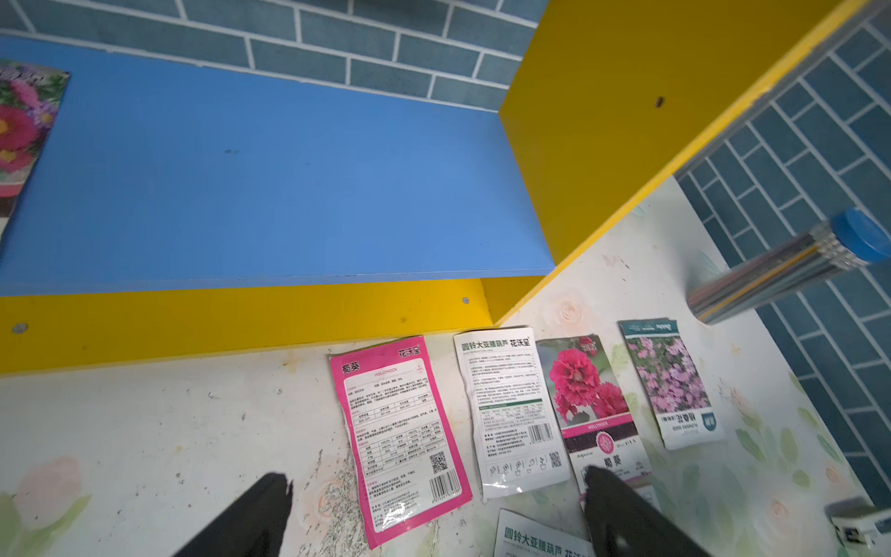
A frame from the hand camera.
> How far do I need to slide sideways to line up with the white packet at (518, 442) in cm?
9.5 cm to the right
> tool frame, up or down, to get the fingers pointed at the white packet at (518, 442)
down
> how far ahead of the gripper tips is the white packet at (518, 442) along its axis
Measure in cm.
~18.7 cm
